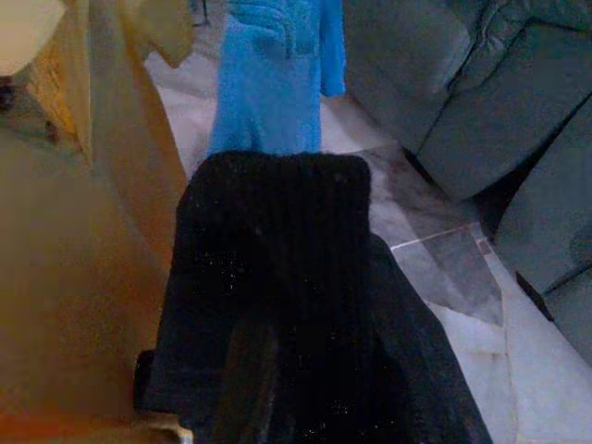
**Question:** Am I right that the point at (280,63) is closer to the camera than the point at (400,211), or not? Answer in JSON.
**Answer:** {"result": true}

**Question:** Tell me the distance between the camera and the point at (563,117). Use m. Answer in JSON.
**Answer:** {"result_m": 0.655}

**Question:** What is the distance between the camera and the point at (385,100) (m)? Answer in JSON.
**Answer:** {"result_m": 0.974}

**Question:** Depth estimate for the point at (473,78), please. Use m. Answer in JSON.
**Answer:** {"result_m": 0.739}

